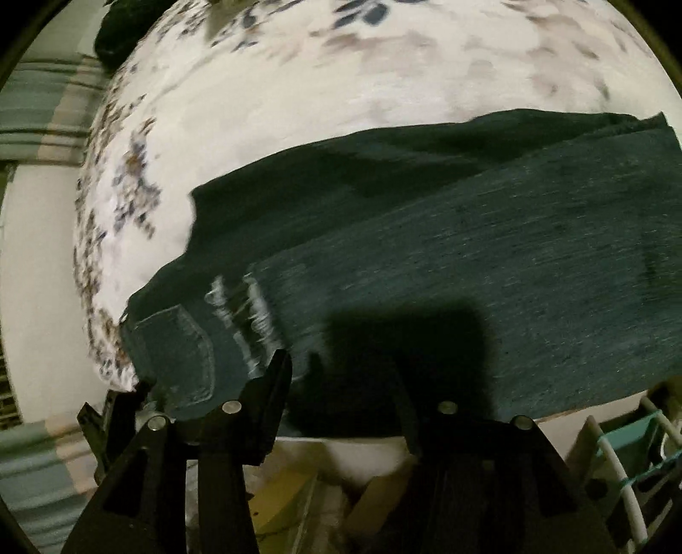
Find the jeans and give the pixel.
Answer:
[468,239]

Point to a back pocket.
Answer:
(184, 354)

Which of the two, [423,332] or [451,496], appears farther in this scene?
[423,332]

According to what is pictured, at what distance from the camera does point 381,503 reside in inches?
19.19

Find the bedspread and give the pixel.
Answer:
[299, 106]

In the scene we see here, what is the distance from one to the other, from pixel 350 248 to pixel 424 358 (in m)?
0.07

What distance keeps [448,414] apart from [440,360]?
0.06 metres

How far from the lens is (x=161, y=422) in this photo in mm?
64

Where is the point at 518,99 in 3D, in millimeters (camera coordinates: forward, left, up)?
(92, -99, 107)

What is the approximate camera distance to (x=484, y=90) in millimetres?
99

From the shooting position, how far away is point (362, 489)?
2.084ft

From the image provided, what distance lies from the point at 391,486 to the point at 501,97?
745mm

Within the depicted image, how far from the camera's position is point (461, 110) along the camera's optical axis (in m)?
0.11

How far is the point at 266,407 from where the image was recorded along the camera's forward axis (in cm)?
8.4

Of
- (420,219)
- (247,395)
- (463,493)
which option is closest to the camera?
(463,493)

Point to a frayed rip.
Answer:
(255, 306)

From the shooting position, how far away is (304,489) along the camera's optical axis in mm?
707

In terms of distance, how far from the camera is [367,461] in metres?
0.61

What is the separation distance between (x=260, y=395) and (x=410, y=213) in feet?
0.36

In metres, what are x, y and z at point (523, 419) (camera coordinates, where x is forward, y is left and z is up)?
(0.064, -0.060, -0.043)

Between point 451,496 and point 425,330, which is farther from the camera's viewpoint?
point 425,330

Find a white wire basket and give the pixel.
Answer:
(618, 460)
